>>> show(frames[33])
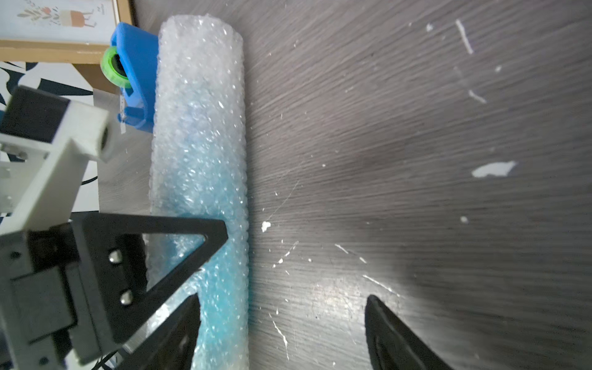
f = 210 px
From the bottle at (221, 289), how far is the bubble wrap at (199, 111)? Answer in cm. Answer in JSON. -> {"value_cm": 12.4}
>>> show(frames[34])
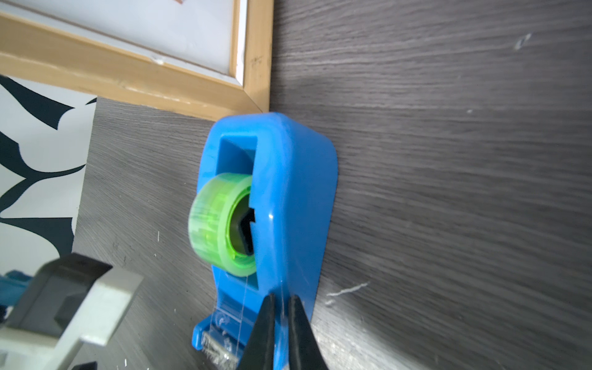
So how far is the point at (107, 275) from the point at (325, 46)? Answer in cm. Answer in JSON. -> {"value_cm": 17.6}
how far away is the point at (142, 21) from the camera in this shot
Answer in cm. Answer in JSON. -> {"value_cm": 9.9}
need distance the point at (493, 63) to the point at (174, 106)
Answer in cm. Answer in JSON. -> {"value_cm": 14.6}
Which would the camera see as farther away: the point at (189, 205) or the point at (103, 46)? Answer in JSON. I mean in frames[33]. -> {"value": "point at (103, 46)"}
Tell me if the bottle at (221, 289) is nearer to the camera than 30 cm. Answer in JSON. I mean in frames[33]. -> {"value": true}
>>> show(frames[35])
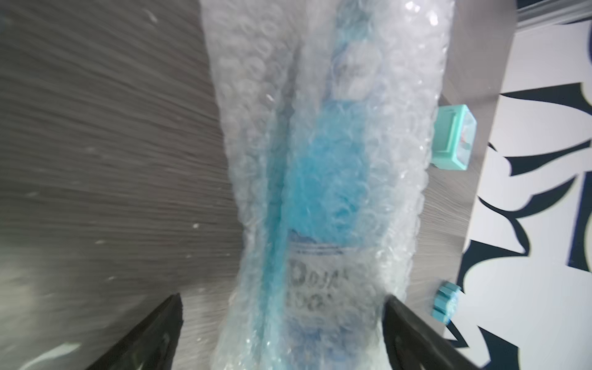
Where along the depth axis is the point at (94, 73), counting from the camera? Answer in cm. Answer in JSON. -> {"value_cm": 7.2}
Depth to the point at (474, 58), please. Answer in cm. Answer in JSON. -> {"value_cm": 28.3}
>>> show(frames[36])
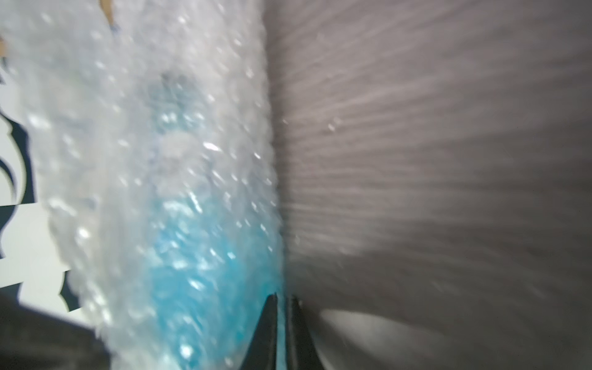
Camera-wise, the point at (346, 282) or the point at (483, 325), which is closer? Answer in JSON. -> {"value": "point at (483, 325)"}
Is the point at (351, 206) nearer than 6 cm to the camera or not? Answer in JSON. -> {"value": false}
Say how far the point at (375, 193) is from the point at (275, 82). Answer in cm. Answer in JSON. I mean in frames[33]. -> {"value_cm": 10.7}
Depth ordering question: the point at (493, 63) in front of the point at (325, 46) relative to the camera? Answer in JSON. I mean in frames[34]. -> {"value": true}
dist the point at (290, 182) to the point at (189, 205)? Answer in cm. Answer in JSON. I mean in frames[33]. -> {"value_cm": 7.6}
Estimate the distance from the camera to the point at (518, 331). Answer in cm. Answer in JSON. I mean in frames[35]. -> {"value_cm": 41.8}
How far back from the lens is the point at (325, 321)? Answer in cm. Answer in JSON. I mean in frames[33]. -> {"value_cm": 13.8}
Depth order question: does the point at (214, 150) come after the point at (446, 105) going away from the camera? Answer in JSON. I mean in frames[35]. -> {"value": false}
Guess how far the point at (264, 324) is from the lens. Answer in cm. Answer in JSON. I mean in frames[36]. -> {"value_cm": 7.4}
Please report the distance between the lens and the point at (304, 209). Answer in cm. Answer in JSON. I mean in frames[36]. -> {"value_cm": 8.9}
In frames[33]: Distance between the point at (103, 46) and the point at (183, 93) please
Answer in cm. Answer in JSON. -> {"value_cm": 28.2}
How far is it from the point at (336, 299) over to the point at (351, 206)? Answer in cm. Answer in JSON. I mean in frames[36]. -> {"value_cm": 3.8}
